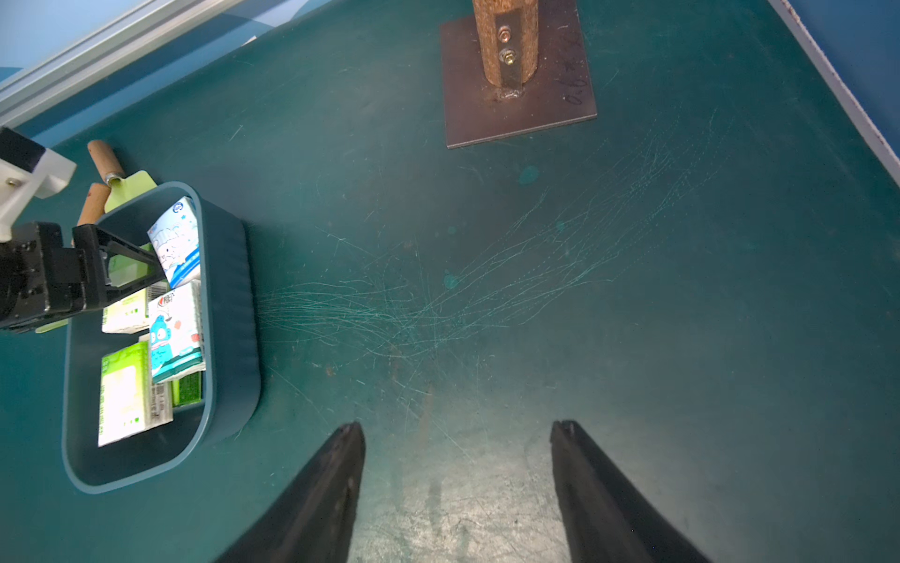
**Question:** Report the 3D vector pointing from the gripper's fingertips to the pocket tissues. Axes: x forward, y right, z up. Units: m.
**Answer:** (0.190, -0.246, -0.006)

